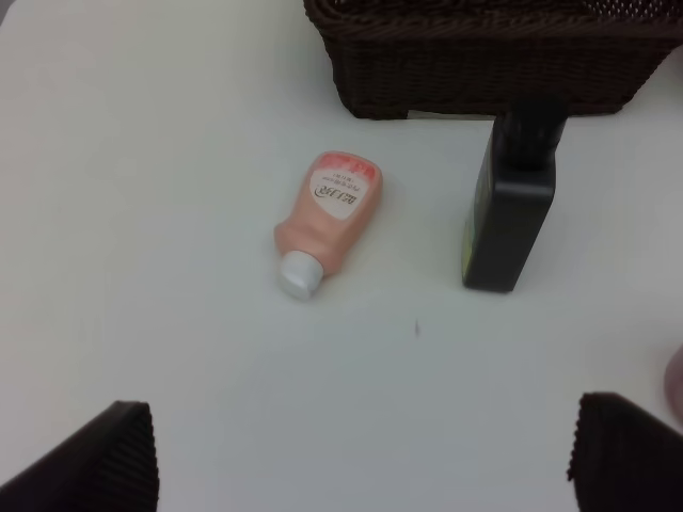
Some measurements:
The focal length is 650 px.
The side-to-side move that centers the gripper on the dark basket near column 428, row 56 is 5.8 cm to the right.
For the arm to point straight at the dark basket near column 428, row 56, its up/down shift in the gripper's own frame is 2.8 cm up.
To be level with the dark basket near column 428, row 56, the gripper must still advance 38.5 cm.
